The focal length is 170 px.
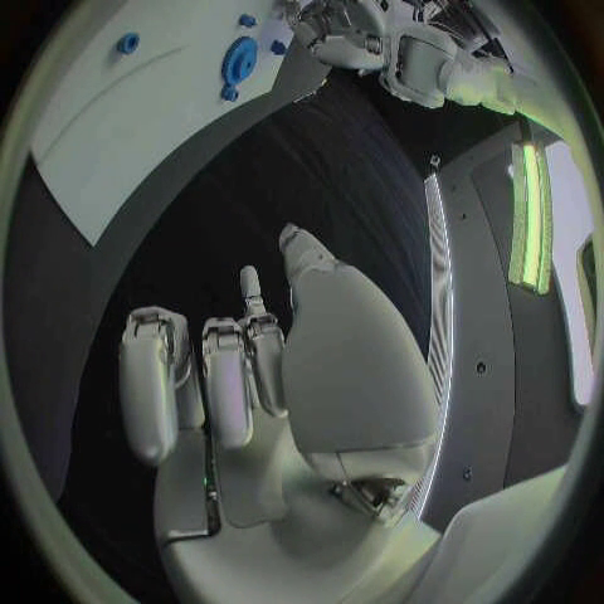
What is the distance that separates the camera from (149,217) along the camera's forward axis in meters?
0.187

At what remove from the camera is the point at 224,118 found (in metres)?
0.205

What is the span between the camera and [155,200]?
0.181 metres
